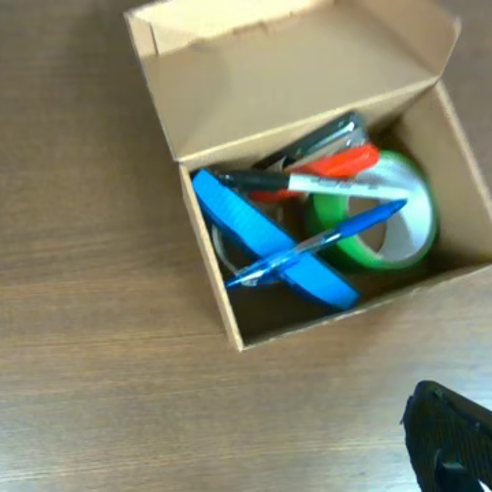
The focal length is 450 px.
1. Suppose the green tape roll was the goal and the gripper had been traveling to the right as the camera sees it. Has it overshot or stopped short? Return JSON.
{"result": "stopped short"}
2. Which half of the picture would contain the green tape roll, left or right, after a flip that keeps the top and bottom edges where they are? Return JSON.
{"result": "left"}
